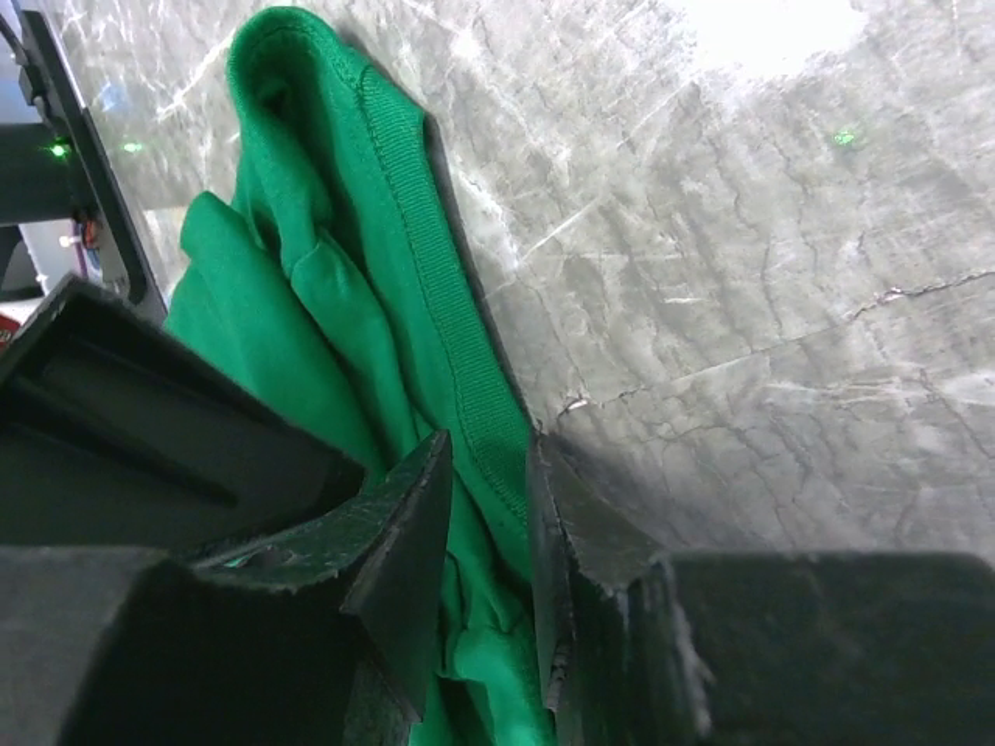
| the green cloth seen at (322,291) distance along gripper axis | 0.048 metres. |
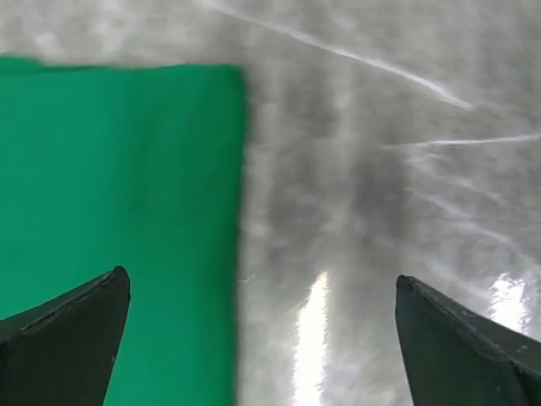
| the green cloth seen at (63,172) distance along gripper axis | 0.109 metres. |
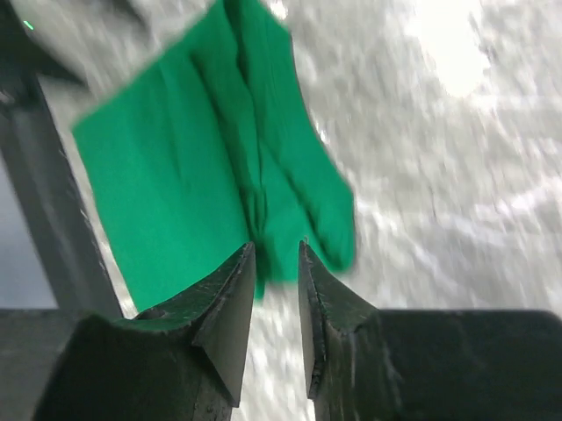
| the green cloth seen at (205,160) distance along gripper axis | 0.128 metres. |
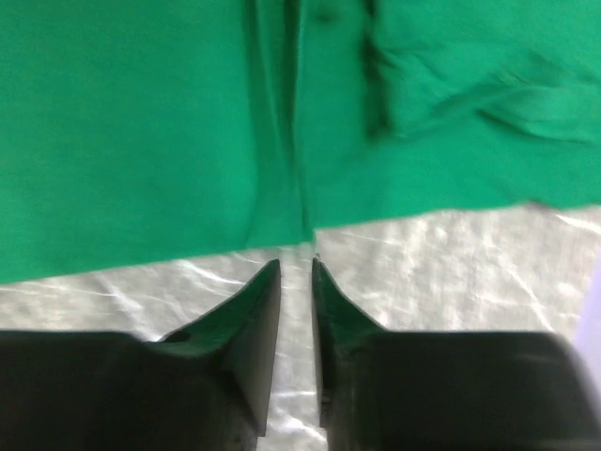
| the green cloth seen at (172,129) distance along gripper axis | 0.051 metres. |
